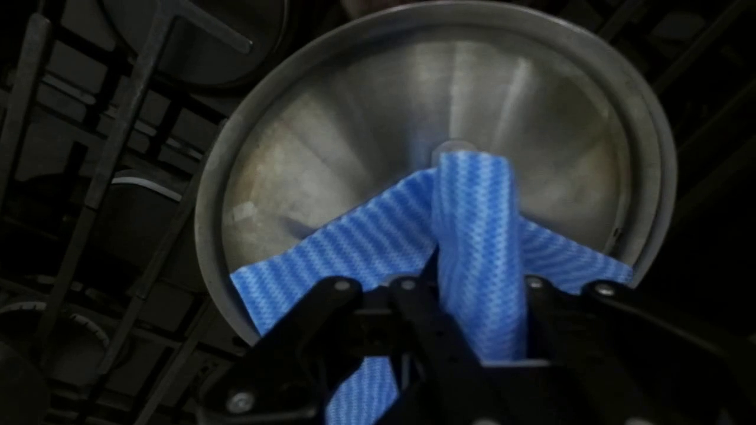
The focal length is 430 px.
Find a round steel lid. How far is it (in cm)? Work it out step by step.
Location: (355, 170)
Endpoints: (197, 195), (667, 121)
Apparent size = √((667 − 197)² + (195 − 121)²) = 476 px
True size ≈ 19.4 cm
Distance from the camera = focal length × true size ÷ apparent size = 430 × 19.4 ÷ 476 = 17.5 cm
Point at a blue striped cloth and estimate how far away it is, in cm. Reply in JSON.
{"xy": [478, 218], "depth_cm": 13.1}
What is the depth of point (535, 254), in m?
0.165
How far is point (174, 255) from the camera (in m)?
0.339
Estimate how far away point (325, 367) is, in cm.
11.6
